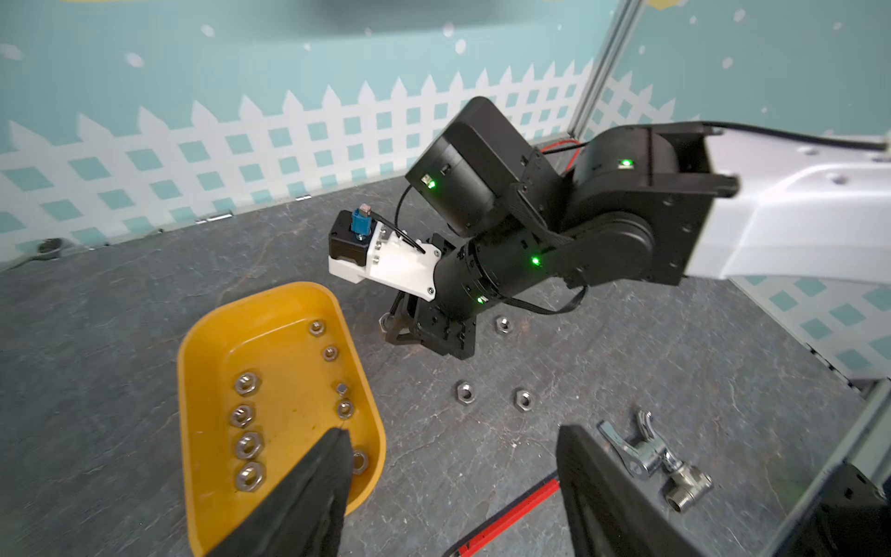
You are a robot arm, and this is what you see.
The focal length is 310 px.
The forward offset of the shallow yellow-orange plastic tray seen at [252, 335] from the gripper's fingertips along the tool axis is 26.3 cm.
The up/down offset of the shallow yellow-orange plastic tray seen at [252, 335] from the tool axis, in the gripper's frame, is 16.5 cm down.
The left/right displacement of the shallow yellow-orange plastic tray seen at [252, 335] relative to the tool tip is 25.6 cm to the left.
